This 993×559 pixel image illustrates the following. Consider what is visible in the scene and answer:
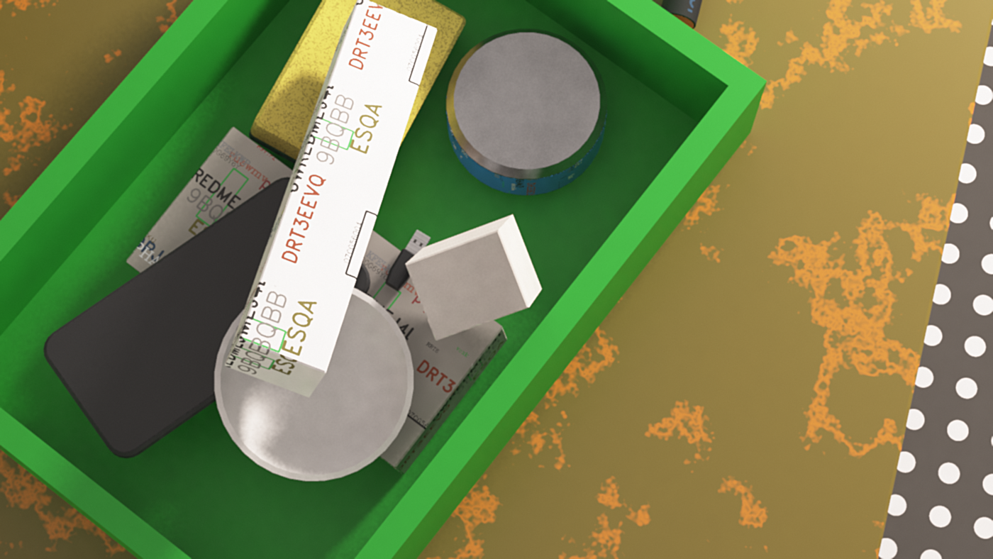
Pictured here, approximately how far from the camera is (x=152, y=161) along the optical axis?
1.160 meters

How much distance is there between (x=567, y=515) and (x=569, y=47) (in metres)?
0.246

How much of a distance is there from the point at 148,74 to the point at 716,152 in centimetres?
29.2

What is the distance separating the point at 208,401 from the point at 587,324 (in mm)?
195

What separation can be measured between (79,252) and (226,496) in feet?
0.510

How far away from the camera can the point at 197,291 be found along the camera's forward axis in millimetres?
1082

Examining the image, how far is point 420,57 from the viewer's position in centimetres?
108.7

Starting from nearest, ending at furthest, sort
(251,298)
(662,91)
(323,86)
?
1. (251,298)
2. (323,86)
3. (662,91)

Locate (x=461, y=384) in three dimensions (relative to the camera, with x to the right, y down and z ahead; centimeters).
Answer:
(-1.8, 5.3, 108.6)

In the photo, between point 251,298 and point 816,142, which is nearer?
point 251,298

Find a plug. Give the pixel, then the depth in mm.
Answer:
(399, 267), 1082 mm

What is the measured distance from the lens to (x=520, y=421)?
111.0 centimetres

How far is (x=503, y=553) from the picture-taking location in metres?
1.102

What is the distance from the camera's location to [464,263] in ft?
3.383

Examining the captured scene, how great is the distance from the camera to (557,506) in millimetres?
1109

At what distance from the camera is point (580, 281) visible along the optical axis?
41.93 inches

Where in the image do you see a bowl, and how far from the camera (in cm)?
(335, 410), 107.7 cm

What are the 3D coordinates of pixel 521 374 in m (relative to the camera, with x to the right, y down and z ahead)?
(0.012, 0.047, 1.052)

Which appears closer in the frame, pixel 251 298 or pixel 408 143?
pixel 251 298
